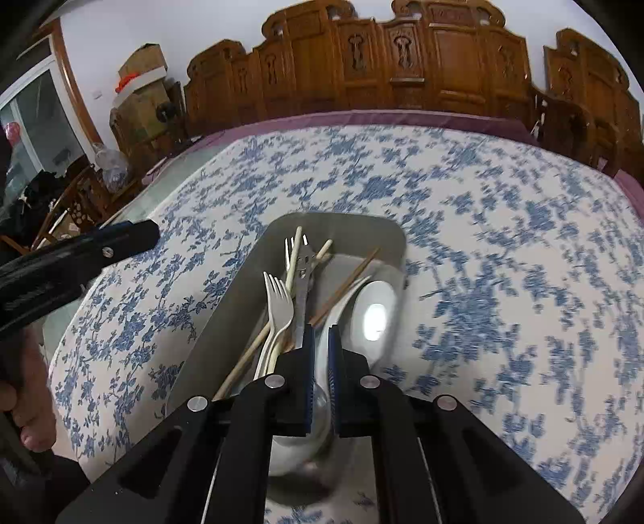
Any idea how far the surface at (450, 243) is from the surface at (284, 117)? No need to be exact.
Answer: 125 centimetres
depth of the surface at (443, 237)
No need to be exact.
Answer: 24 centimetres
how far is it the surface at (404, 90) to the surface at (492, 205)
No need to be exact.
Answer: 95 centimetres
